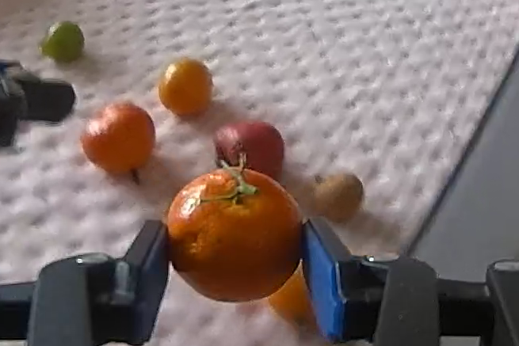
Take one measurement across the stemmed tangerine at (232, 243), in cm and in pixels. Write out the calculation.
Real size ≈ 3.3 cm
Edge pixels: (229, 301), (236, 170)
Size in pixels = √((236 − 229)² + (301 − 170)²) = 131 px
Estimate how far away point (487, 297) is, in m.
0.083
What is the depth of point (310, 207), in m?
0.291
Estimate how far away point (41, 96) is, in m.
0.224
